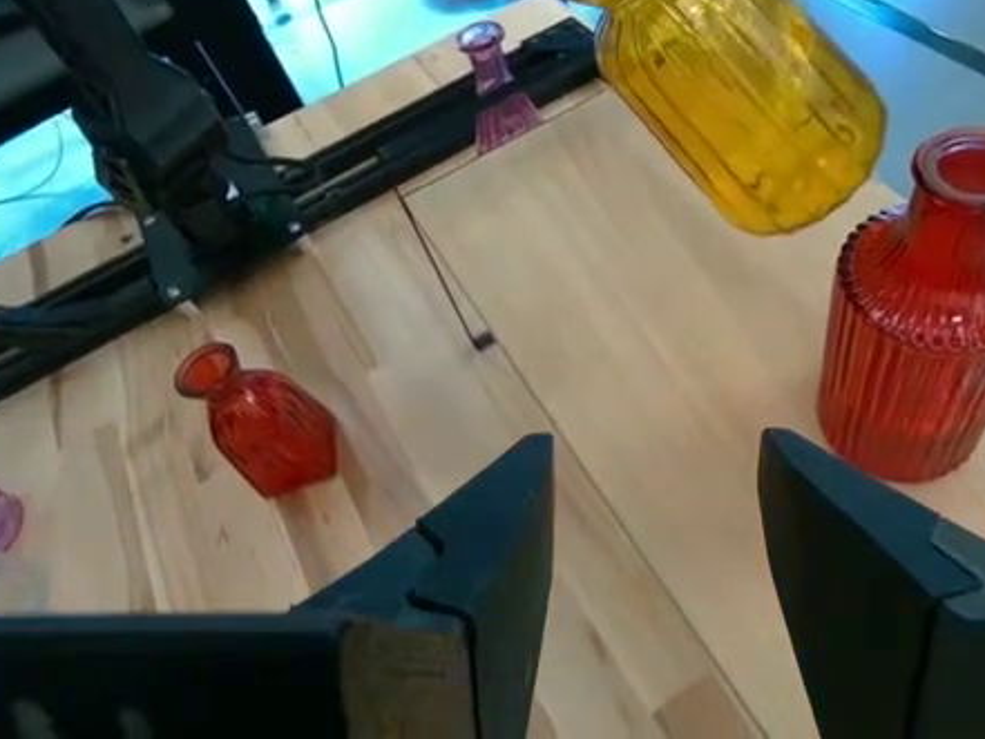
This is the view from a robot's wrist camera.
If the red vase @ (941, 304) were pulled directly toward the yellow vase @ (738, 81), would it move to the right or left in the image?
left
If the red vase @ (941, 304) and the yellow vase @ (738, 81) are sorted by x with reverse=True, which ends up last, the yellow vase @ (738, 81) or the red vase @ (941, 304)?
the yellow vase
